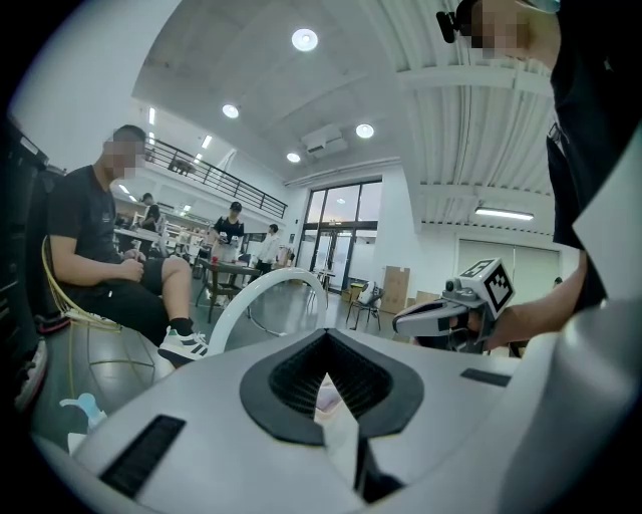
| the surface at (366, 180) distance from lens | 5.38 m |
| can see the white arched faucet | yes |
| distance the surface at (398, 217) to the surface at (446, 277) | 2.24 m |
